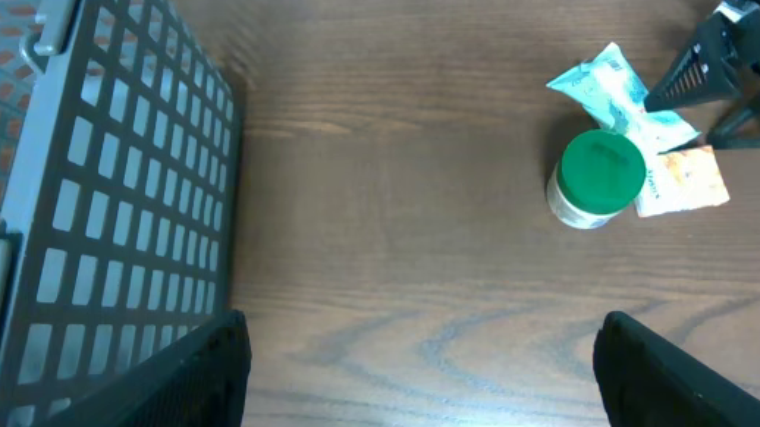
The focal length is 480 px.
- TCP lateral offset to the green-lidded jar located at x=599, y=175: 14.0 cm right.
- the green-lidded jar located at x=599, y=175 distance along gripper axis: 25.8 cm.
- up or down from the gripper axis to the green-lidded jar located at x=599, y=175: Down.
